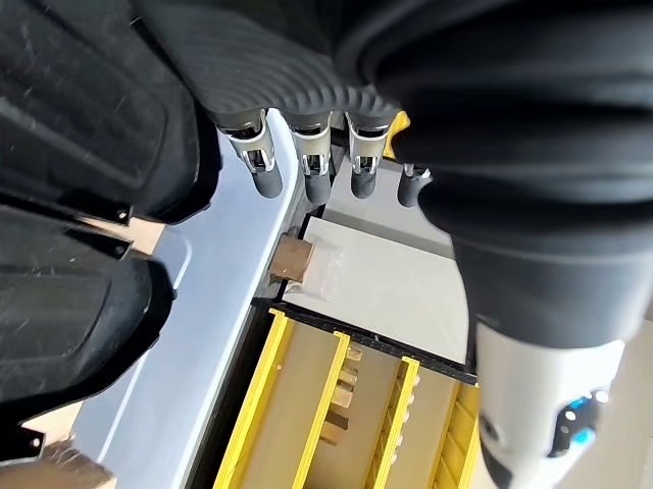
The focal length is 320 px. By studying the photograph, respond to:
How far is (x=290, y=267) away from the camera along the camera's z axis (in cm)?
130.1

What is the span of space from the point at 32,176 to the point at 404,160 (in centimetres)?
24.2

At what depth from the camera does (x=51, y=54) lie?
178 millimetres

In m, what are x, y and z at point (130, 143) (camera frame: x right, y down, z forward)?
(-0.159, -0.094, 0.250)

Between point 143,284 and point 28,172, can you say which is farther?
point 143,284

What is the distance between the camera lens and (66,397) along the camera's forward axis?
0.279 m

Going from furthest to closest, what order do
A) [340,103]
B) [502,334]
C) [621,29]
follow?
[340,103] > [502,334] > [621,29]

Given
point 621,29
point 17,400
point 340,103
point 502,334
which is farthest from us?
point 17,400

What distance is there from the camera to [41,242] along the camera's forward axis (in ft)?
0.691

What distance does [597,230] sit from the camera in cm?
4.7

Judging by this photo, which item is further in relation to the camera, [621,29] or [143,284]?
[143,284]

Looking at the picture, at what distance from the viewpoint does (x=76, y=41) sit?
0.610 feet

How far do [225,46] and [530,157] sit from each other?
0.220 feet

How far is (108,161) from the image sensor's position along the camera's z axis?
0.789 feet

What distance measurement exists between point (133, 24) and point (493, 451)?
11.50 inches

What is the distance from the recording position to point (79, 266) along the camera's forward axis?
0.248 metres

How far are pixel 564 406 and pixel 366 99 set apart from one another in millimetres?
84

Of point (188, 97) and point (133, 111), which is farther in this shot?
point (188, 97)

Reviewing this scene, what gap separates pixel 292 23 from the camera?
0.199 feet

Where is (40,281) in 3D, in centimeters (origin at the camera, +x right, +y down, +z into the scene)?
(-20.3, 1.3, 22.0)

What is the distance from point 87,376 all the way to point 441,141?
0.377m

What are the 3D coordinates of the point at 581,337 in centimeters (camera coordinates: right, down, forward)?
(4.2, 1.3, 5.5)

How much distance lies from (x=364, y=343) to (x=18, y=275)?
3.661ft
